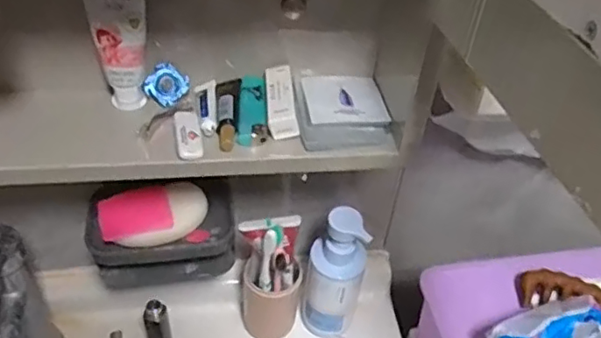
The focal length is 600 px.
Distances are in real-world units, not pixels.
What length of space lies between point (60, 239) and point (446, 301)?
40.6 cm

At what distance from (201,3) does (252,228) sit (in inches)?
8.00

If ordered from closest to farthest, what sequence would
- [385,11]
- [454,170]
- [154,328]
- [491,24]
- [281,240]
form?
[491,24] → [385,11] → [281,240] → [154,328] → [454,170]

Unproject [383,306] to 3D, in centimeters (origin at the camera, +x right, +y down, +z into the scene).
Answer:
(9.8, 16.3, 70.8)

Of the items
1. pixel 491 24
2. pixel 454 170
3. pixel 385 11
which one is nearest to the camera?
pixel 491 24

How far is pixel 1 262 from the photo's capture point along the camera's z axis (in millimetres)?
505

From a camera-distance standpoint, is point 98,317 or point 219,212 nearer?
point 219,212

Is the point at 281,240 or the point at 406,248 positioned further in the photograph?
the point at 406,248

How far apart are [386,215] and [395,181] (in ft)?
0.16

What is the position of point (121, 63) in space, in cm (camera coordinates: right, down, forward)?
(-13.4, -7.9, 44.8)

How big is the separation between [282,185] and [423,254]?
20.5 centimetres

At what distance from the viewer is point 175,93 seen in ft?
1.57

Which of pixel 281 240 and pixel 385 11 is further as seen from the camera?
pixel 281 240

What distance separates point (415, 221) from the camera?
72.0cm

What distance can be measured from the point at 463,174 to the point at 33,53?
1.513 feet

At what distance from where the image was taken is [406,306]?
0.72 m

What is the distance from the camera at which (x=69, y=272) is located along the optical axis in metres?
0.66

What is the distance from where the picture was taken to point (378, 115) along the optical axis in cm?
48.4

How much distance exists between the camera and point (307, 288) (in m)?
0.65

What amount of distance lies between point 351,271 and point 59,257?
1.036 feet

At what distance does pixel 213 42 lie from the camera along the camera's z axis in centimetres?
53.0

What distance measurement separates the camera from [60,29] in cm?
47.0

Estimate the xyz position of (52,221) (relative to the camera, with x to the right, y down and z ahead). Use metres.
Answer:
(-0.256, 0.054, 0.616)
